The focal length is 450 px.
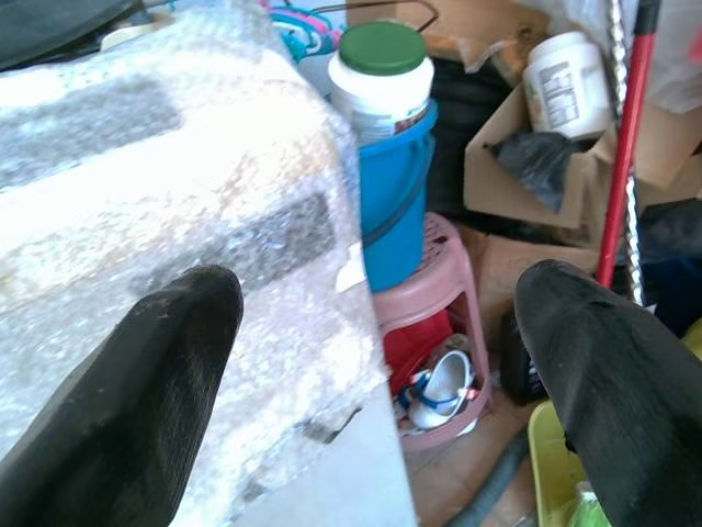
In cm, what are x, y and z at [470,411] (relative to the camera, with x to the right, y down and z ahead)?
(23.2, 29.1, 87.1)

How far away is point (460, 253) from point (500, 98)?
336 millimetres

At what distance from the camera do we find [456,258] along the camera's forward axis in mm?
773

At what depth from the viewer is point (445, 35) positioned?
773mm

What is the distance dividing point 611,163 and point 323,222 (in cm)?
55.9

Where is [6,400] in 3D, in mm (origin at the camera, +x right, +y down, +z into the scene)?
(-181, 71, 231)

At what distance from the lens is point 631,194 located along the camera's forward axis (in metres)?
0.648

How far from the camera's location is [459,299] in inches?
32.89

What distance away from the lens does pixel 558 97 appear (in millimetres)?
782

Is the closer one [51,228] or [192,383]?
[192,383]

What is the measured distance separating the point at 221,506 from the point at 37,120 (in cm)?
26.2

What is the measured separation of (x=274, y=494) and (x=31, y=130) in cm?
32.9

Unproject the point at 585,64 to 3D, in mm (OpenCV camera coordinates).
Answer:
(397, -341, 747)

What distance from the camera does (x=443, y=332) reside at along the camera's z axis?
35.90 inches

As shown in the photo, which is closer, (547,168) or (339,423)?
(339,423)

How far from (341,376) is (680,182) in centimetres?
60.2

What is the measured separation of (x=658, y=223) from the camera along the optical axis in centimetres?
83.0

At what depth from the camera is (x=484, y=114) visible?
2.830 feet

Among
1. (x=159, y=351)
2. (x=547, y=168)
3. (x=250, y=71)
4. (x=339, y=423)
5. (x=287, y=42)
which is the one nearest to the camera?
(x=159, y=351)

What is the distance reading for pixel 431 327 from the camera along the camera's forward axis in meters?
0.896

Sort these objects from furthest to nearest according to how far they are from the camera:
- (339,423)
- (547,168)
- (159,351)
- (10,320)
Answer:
1. (547,168)
2. (339,423)
3. (10,320)
4. (159,351)

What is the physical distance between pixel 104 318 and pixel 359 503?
0.367 m

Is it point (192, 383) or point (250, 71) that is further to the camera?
point (250, 71)
